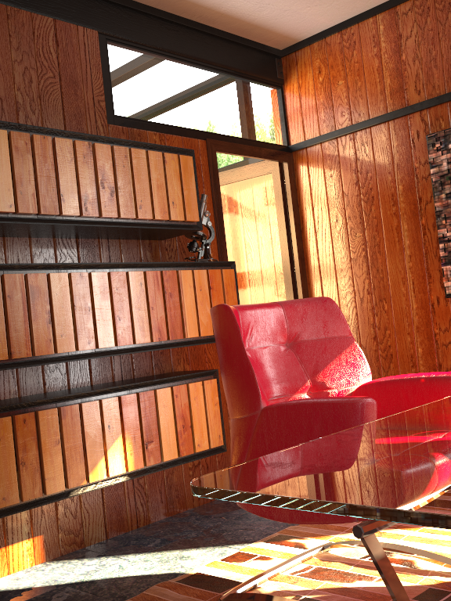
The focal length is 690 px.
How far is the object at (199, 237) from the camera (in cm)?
343.5
